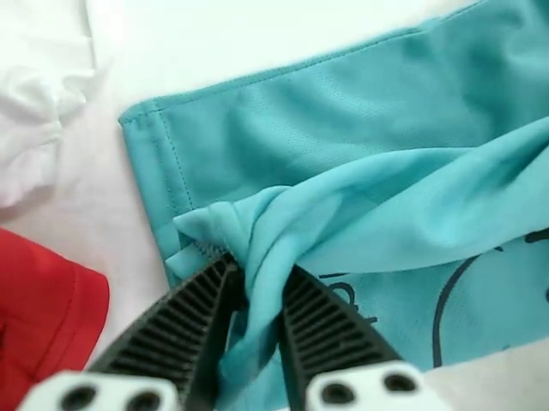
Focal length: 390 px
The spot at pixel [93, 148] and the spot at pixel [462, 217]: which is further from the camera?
spot at pixel [93, 148]
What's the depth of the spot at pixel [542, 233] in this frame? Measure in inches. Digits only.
6.0
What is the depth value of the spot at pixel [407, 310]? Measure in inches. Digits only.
6.1
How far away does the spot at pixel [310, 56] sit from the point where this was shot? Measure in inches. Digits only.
6.8
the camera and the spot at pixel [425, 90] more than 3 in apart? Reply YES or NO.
YES
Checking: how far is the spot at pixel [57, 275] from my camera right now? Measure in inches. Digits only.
6.0
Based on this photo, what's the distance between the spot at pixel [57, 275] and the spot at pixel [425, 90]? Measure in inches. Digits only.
6.6
